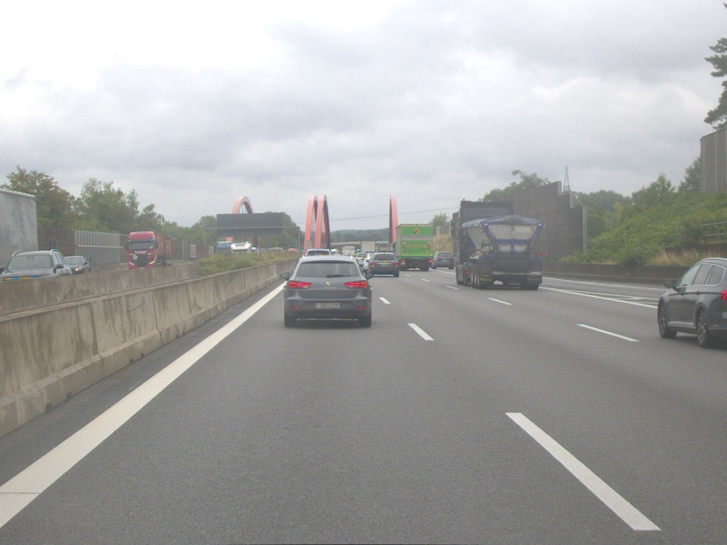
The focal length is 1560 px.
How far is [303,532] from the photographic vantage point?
8.23 metres

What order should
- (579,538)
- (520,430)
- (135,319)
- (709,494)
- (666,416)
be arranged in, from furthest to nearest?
(135,319) → (666,416) → (520,430) → (709,494) → (579,538)

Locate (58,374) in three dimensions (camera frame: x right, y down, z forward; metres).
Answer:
(-2.89, 0.96, 14.71)

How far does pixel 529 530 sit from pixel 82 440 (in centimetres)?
482

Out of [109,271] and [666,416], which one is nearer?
[666,416]

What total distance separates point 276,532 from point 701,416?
7159 mm

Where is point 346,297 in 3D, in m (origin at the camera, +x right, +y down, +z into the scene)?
(-0.31, 0.45, 28.46)

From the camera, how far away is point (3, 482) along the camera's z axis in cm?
996

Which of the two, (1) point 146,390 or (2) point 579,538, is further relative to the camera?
(1) point 146,390

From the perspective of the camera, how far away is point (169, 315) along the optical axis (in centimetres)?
2407

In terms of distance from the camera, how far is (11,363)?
12.7m

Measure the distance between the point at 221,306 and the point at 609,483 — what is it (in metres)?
23.6

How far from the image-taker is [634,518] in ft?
29.3

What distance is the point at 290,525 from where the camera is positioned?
841 cm

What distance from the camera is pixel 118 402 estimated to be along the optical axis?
1504 cm

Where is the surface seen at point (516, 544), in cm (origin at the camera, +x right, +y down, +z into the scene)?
(79, 140, 808)

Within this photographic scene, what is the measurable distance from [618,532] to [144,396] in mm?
8153

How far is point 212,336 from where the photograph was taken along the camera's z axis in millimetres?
26311

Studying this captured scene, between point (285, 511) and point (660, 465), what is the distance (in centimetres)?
340

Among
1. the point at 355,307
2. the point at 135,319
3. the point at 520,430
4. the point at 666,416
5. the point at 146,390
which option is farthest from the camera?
the point at 355,307

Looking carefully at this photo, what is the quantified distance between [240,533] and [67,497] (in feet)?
5.40

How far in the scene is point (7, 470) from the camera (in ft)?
34.1

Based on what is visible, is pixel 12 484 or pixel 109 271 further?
pixel 109 271
